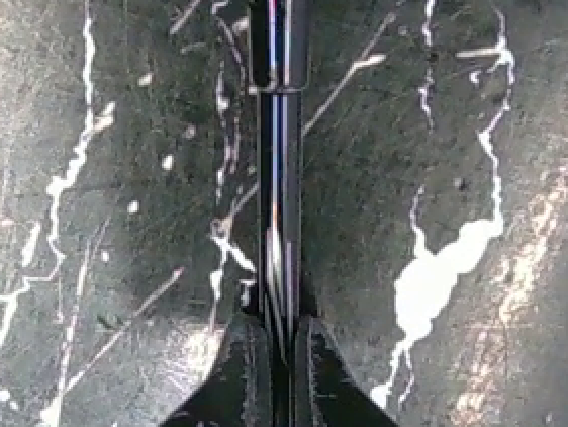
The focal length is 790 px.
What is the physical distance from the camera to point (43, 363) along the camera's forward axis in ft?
0.51

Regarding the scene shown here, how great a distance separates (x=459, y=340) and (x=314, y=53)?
0.06 metres

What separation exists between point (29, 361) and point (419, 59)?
0.09 metres

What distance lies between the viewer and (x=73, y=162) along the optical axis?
0.455 ft

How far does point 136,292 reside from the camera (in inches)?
5.84

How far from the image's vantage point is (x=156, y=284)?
14.8cm

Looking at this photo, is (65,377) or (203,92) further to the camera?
(65,377)

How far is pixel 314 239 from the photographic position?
0.14 meters

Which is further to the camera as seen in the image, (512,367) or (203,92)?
(512,367)

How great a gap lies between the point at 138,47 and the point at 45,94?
1.8 cm

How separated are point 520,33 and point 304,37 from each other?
0.04 m

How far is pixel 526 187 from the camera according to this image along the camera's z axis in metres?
0.14

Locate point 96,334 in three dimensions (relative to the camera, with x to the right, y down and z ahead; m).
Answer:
(-0.036, 0.023, 0.152)

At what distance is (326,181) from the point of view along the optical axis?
0.460 feet

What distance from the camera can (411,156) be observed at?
0.14 metres

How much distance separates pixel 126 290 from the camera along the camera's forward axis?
148 mm

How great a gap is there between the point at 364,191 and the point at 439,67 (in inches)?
0.98

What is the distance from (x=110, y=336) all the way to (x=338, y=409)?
0.07 m

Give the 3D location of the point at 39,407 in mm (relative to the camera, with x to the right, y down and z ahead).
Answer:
(-49, 39, 158)

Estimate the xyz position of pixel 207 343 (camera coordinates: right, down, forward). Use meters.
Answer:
(-0.015, 0.025, 0.152)
